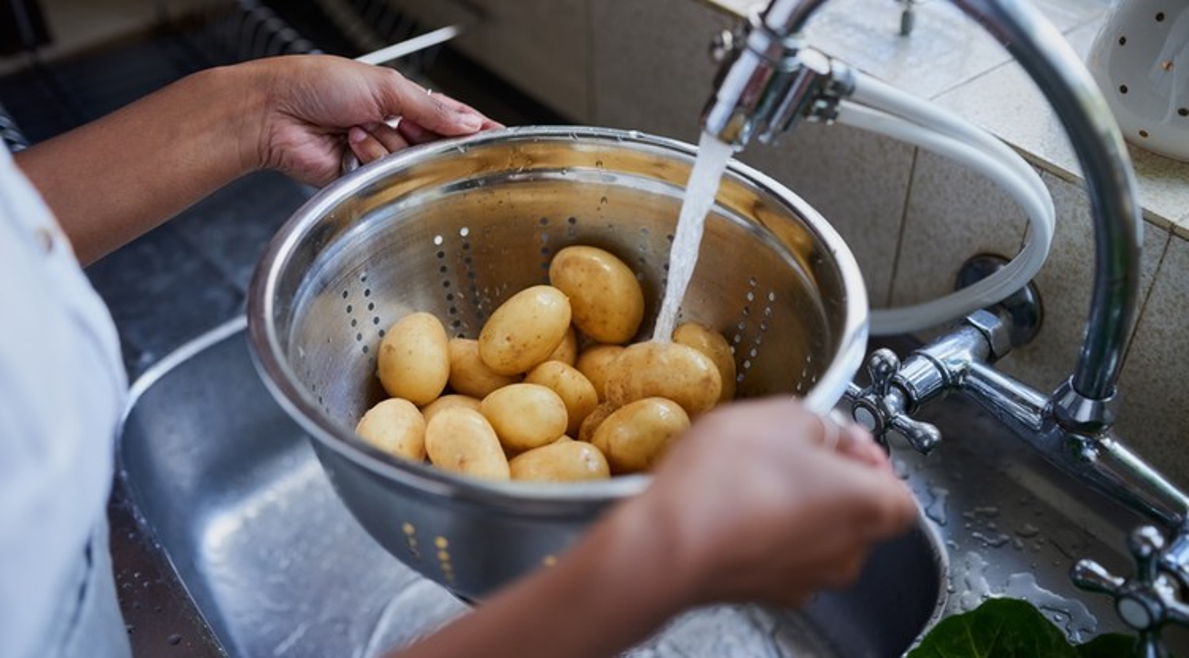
**Longest visible extent of the metal colander near [495, 256]?**
282 mm

**Looking at this photo, what's the depth of the potato near [665, 376]?**
726 mm

